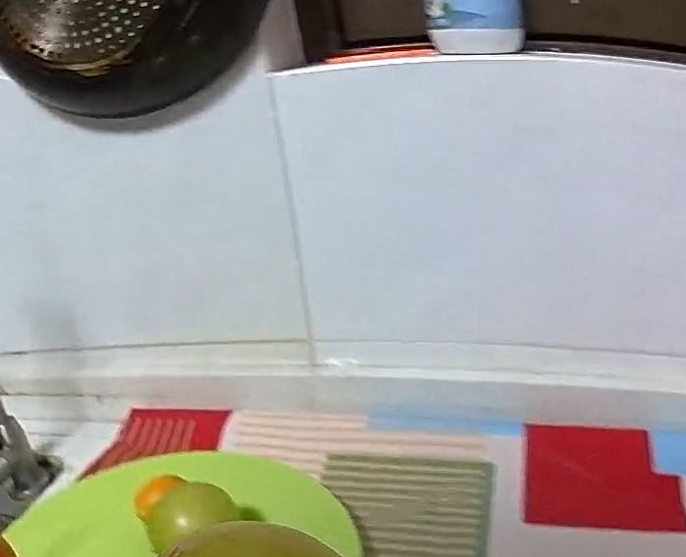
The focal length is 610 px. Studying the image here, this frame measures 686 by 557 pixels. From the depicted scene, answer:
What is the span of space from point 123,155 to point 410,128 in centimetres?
19.7

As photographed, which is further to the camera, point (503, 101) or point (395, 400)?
point (395, 400)

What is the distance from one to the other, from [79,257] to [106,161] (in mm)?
84

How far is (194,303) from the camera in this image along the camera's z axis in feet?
1.431

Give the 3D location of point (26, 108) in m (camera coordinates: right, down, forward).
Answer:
(-0.228, -0.145, 0.408)

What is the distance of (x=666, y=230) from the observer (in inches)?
13.55

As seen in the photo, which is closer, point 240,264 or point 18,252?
point 240,264

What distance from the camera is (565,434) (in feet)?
1.191

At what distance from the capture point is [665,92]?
31.8 centimetres

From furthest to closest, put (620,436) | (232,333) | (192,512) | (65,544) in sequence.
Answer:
(232,333)
(620,436)
(65,544)
(192,512)

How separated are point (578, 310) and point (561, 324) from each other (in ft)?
0.049

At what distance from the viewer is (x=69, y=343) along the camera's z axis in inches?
18.71

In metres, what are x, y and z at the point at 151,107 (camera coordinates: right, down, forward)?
(-0.120, -0.120, 0.381)

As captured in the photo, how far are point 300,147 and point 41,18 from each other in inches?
7.48

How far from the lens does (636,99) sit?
0.325 meters

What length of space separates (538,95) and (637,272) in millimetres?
123

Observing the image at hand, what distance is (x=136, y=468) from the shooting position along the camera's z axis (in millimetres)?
358

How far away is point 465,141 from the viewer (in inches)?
14.11

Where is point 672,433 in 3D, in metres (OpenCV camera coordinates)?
(0.220, 0.085, 0.348)

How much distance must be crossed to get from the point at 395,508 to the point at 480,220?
182 millimetres

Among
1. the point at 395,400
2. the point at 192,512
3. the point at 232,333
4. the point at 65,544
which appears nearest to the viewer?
the point at 192,512

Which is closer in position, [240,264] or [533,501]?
[533,501]

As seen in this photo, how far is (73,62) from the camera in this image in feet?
1.138
